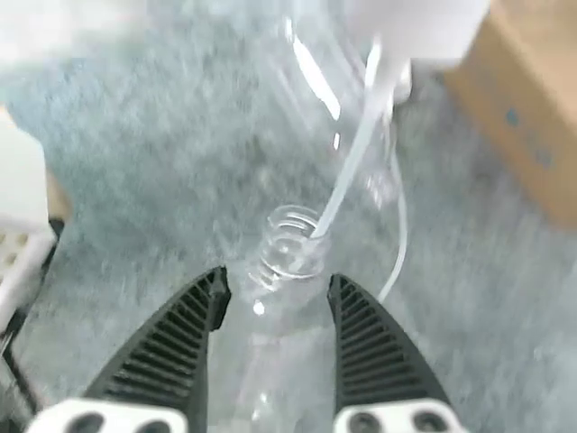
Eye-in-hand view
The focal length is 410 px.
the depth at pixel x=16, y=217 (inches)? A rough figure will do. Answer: That's 6 inches.
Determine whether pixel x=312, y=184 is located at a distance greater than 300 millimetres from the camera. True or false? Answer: false
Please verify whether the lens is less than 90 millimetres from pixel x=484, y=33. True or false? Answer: false
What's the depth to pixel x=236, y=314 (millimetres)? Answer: About 198 millimetres from the camera.
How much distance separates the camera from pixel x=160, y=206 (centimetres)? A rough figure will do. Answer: Around 21 centimetres.
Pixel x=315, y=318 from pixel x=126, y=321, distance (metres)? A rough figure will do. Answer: Around 0.09 metres, point to point.
